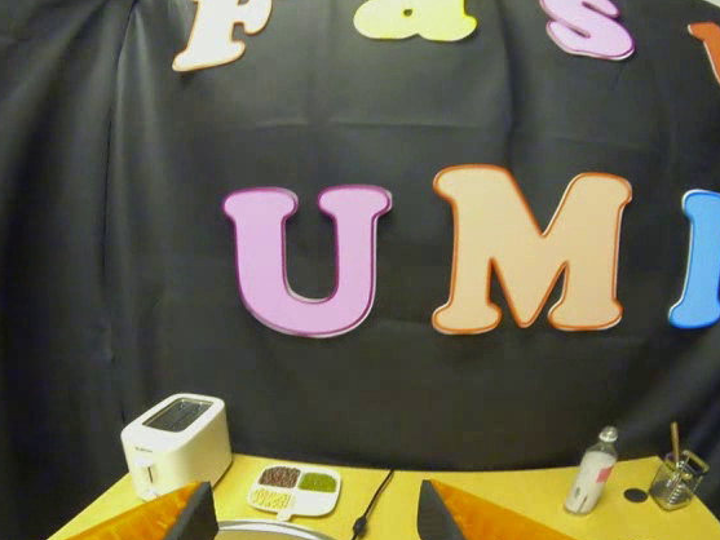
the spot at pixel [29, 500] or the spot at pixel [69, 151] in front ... The spot at pixel [29, 500].
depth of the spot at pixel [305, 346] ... 0.74 metres.
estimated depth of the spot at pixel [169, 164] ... 0.77 metres.
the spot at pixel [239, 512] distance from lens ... 0.55 metres.
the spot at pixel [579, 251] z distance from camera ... 0.66 metres.
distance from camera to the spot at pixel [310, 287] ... 0.74 metres.
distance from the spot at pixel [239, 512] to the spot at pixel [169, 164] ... 0.77 metres.
